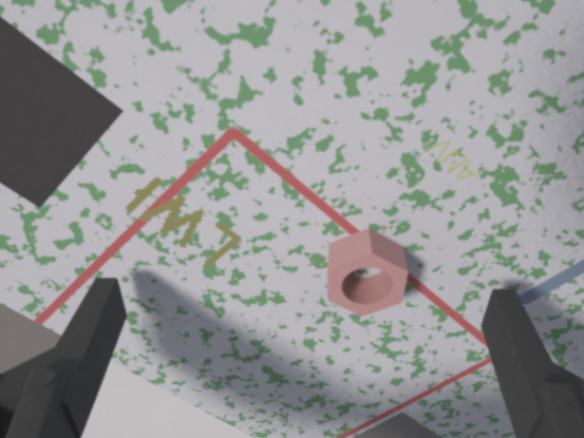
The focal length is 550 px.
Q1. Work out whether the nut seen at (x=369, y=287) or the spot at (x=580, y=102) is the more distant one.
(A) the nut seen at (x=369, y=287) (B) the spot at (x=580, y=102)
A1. (A)

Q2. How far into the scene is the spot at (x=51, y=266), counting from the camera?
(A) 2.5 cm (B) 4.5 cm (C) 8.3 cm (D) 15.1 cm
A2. (D)

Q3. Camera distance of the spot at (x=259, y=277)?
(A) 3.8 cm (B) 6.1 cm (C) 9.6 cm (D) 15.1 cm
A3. (D)

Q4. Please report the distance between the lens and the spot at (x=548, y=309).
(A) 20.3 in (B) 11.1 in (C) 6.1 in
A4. (C)

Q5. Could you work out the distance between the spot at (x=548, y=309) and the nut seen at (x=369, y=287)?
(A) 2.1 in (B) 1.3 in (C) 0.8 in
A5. (A)

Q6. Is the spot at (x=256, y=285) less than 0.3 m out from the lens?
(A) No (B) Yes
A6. (B)

